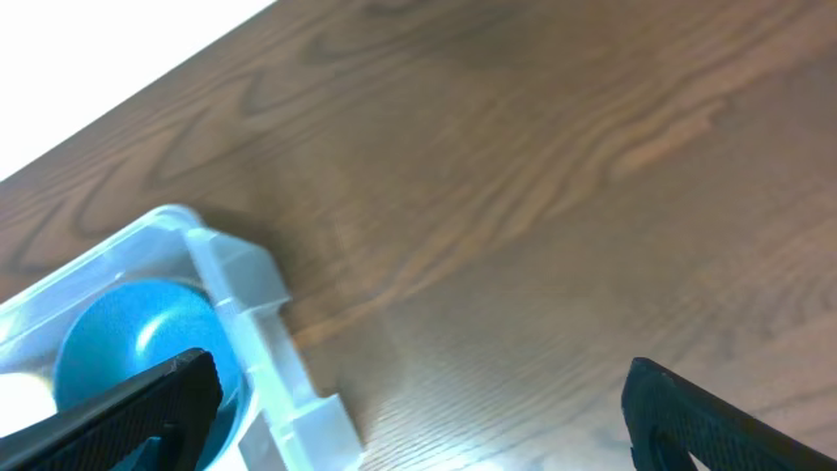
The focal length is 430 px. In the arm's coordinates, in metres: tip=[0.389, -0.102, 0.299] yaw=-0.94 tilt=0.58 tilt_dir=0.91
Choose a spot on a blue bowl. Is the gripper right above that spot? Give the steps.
Blue bowl: at (152, 319)
Going straight down, the gripper lands at: (474, 312)
Offset right in the image ≈ -0.295 m
Offset up in the image ≈ -0.010 m
Image right, in the arm's axes = (cos(yaw), sin(yaw)) = (cos(-0.94), sin(-0.94)) = (0.590, -0.808)
Image up, in the arm's axes = (-sin(yaw), cos(yaw)) = (0.808, 0.590)
Move = offset right · image right + offset up · image up = -0.295 · (0.590, -0.808) + (-0.010) · (0.808, 0.590) = (-0.182, 0.232) m
Goal = tip + move = (0.389, -0.102) + (-0.182, 0.232) = (0.207, 0.130) m
Length of the move = √((-0.182)² + 0.232²) = 0.295 m
Lined up (within 0.02 m)? 0.295 ≥ 0.02, so no
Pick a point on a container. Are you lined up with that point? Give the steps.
Container: at (170, 249)
Going straight down, the gripper lands at: (474, 312)
Offset right in the image ≈ -0.246 m
Offset up in the image ≈ 0.052 m
Image right, in the arm's axes = (cos(yaw), sin(yaw)) = (cos(-0.94), sin(-0.94)) = (0.590, -0.808)
Image up, in the arm's axes = (-sin(yaw), cos(yaw)) = (0.808, 0.590)
Move = offset right · image right + offset up · image up = -0.246 · (0.590, -0.808) + 0.052 · (0.808, 0.590) = (-0.103, 0.229) m
Goal = tip + move = (0.389, -0.102) + (-0.103, 0.229) = (0.286, 0.127) m
Length of the move = √((-0.103)² + 0.229²) = 0.251 m
Lined up (within 0.02 m)? 0.251 ≥ 0.02, so no
